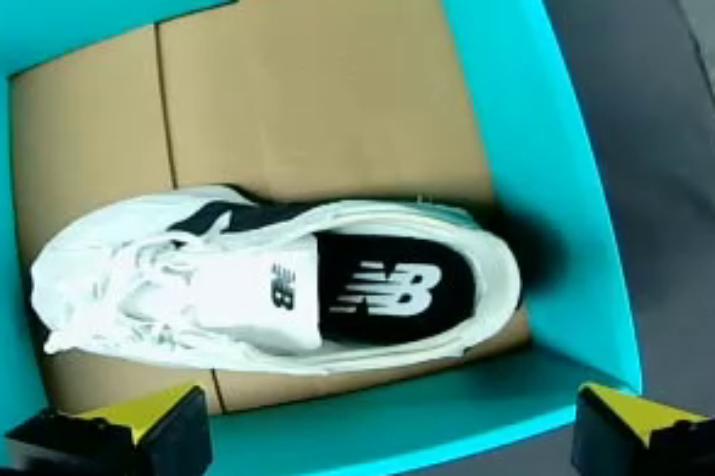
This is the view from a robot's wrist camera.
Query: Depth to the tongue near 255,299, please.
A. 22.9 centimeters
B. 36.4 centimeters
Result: A. 22.9 centimeters
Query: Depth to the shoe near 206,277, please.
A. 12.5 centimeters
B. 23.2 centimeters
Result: B. 23.2 centimeters
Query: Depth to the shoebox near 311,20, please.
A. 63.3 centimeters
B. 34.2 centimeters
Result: B. 34.2 centimeters
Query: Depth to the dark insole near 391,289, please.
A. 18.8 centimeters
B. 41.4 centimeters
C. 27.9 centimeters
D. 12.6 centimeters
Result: C. 27.9 centimeters
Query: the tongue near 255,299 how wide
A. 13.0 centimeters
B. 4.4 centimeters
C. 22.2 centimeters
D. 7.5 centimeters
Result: B. 4.4 centimeters
